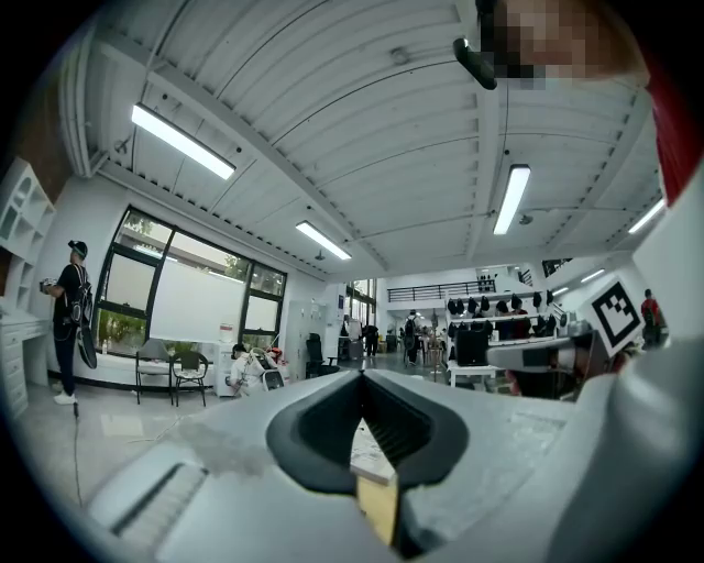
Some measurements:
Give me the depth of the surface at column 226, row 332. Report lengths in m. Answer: It's about 2.126 meters away.
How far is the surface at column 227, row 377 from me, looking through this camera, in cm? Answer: 192.7 centimeters.
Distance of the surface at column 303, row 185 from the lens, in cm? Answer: 163.2 centimeters or so.
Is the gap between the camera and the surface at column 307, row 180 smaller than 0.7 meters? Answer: no
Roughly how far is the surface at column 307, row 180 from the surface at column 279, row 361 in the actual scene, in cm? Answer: Looks like 326.9 centimeters.
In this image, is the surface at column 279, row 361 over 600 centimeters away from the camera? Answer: no
